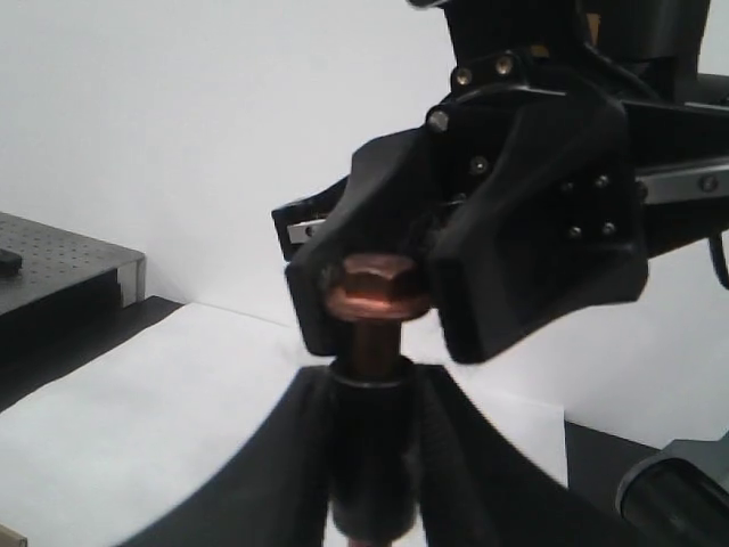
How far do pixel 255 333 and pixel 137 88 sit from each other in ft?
1.356

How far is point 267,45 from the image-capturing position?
76.2 cm

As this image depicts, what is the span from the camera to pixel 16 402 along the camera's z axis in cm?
65.5

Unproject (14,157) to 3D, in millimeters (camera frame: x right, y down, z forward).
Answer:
(-613, -160, 992)

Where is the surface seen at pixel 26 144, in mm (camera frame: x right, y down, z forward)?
(-579, -180, 972)

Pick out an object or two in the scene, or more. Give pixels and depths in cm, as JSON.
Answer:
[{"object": "black sleeve", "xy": [371, 439], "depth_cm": 10.2}, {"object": "copper bolt", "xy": [371, 291], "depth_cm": 10.3}]

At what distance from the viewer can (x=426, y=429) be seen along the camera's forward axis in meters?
0.097

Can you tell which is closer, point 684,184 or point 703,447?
point 684,184

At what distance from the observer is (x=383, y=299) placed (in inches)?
4.04

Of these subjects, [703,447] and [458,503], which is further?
[703,447]

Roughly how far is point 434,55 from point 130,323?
596 mm

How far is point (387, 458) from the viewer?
0.337 feet

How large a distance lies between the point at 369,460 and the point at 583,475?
0.667 meters

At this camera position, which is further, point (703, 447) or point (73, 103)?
point (73, 103)

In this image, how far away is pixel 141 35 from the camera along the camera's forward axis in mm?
827

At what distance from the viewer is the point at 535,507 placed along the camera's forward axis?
0.224ft

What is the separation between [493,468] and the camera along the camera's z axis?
78 millimetres

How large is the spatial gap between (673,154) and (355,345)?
0.412 ft
